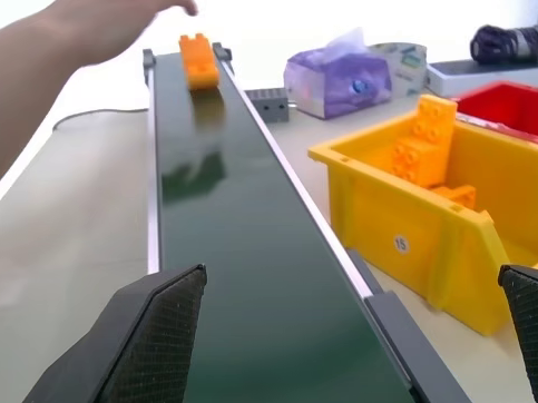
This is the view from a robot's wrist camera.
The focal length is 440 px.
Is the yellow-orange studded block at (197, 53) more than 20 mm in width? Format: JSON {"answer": true}
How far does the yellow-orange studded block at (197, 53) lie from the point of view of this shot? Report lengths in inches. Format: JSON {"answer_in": 18.9}
